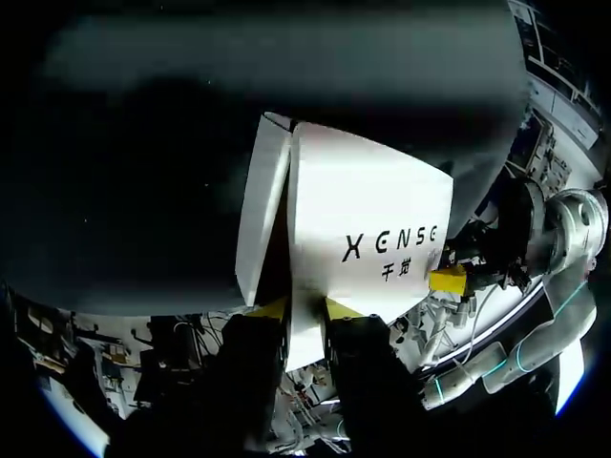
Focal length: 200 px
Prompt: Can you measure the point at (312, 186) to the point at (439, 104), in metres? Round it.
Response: 0.18

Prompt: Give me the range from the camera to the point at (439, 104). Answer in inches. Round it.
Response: 6

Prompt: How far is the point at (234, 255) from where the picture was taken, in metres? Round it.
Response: 0.17

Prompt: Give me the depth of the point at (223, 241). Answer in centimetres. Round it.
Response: 15

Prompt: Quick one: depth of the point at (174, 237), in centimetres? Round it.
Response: 13

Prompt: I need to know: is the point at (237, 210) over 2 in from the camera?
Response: Yep.

